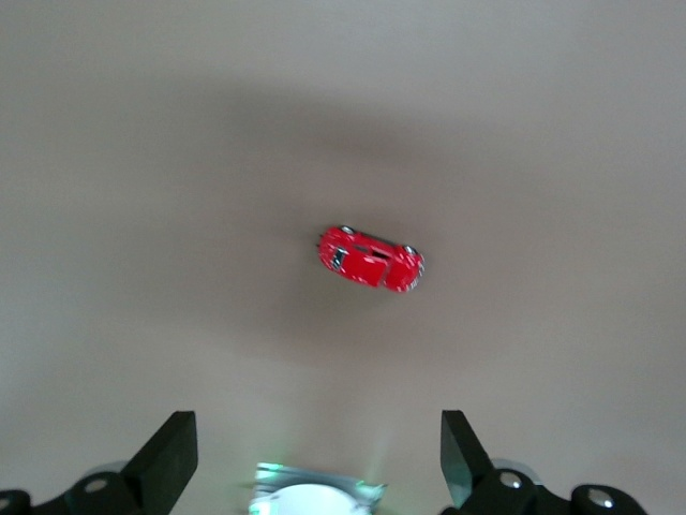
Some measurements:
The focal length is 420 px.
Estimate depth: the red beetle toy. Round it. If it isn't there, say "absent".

34 centimeters

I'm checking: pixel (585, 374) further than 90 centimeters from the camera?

No

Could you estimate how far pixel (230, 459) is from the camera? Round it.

51 centimeters

